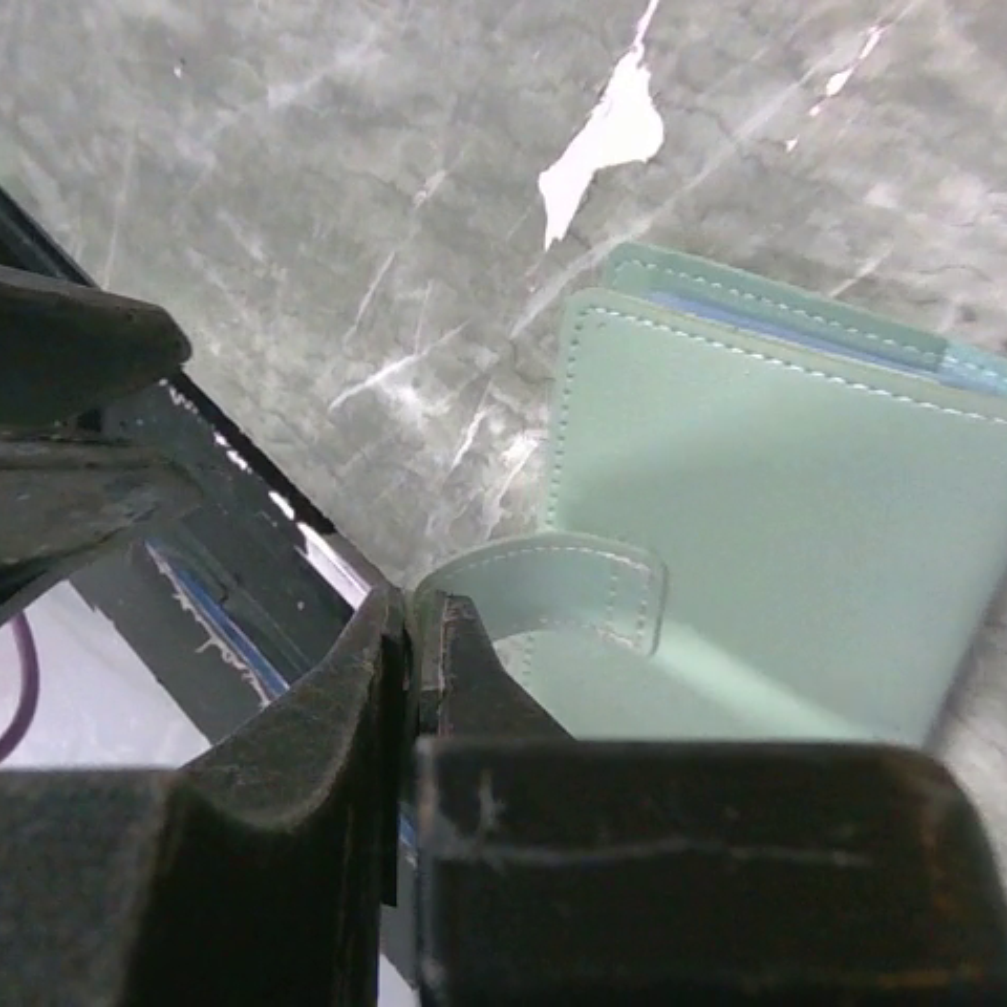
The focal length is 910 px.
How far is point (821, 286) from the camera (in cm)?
14.9
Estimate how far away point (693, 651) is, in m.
0.17
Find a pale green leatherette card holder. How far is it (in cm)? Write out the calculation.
Position in the image: (802, 460)
Edges: (550, 432), (975, 634)
Size in pixels = √((975 - 550)² + (634 - 432)²) = 471 px
Physical size ≈ 7.6 cm
Distance from the camera = focal length × physical size / size in pixels = 910 × 7.6 / 471 = 14.7 cm
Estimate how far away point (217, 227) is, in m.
0.25
